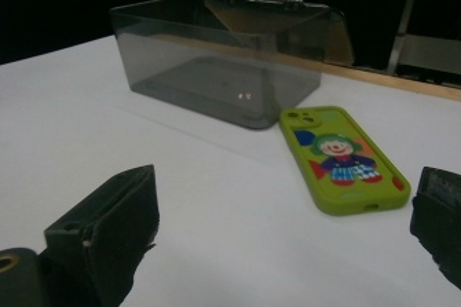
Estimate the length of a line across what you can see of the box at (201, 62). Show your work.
Real size: about 25.0 cm
Edge pixels: (123, 61), (321, 66)
Size in pixels = sqrt((321 - 123)^2 + (66 - 61)^2) = 198 px
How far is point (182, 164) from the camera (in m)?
0.28
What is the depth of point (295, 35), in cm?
29.9
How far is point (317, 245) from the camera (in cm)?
20.1
